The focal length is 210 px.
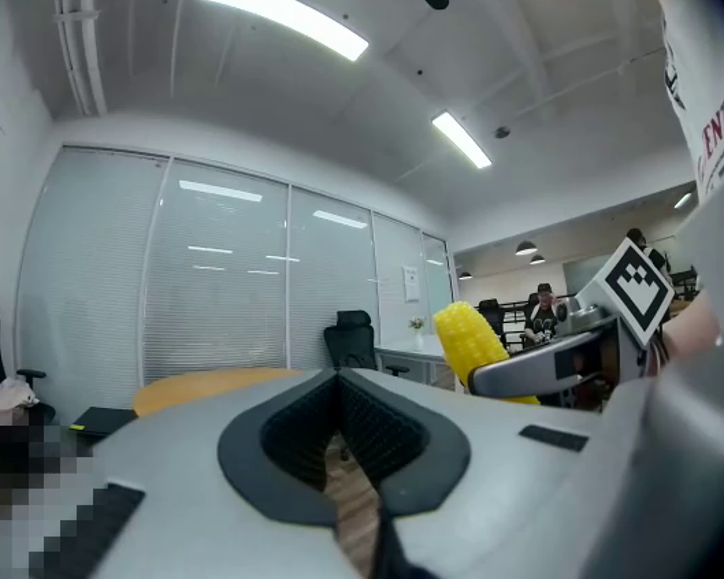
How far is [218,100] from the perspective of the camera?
126.1 centimetres

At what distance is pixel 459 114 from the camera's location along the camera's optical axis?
81.76 inches

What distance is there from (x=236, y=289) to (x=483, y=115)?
353.1 cm

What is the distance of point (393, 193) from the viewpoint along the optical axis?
2.786 m

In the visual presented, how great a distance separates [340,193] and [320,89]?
4.312 ft

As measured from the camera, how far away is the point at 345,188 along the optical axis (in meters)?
2.206

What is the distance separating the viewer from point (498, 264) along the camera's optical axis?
5.477 meters

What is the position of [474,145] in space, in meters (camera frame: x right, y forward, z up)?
(1.287, 1.856, 1.542)

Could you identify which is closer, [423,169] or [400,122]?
[400,122]

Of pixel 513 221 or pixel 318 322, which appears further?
pixel 513 221

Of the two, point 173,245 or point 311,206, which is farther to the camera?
point 311,206

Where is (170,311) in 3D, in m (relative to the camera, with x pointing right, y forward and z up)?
(-1.266, 1.044, -0.179)

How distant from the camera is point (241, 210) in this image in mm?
1424

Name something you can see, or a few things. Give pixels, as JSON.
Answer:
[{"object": "corn cob", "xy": [478, 341]}]

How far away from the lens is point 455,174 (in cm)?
320.6

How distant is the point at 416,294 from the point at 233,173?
8.244 ft

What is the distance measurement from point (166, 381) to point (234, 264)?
0.918 metres

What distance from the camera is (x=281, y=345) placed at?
154.2 cm
